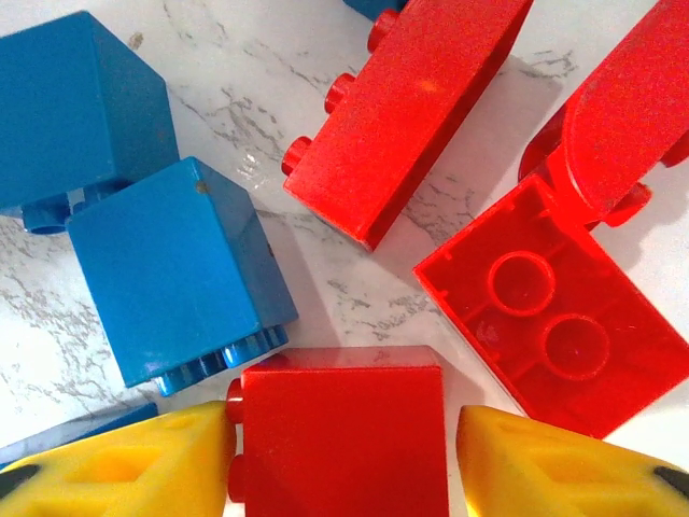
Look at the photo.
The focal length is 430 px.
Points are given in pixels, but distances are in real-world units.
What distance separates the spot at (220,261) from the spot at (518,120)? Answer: Straight line: 0.082 m.
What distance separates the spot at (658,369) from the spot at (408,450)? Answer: Straight line: 0.051 m.
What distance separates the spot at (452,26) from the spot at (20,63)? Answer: Straight line: 0.093 m.
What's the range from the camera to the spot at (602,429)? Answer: Somewhere near 0.082 m.
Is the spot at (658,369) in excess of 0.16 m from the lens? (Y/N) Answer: N
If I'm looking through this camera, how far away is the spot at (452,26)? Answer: The depth is 0.080 m.
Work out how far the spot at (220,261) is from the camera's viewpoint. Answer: I'd say 0.084 m.
